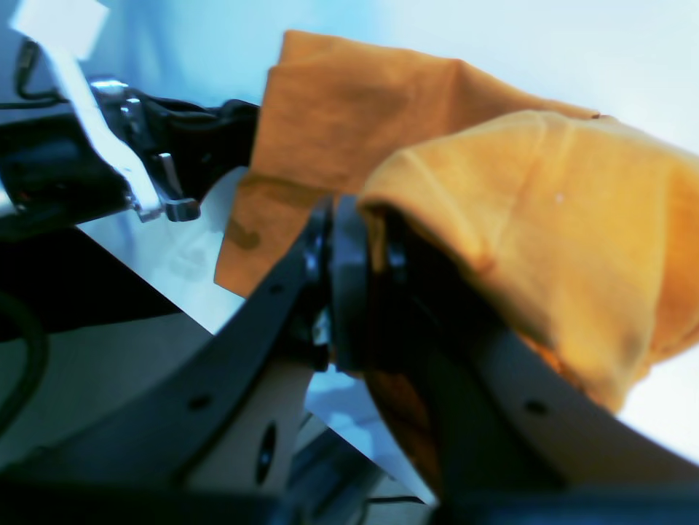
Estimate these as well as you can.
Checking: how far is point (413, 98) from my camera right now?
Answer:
Approx. 219 mm.
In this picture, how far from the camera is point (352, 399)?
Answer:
Approx. 277 mm.
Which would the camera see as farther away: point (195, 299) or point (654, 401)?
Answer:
Point (195, 299).
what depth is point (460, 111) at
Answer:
Approx. 216 mm.
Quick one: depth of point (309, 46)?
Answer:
Approx. 230 mm.
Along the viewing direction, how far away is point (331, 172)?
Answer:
Approx. 242 mm.
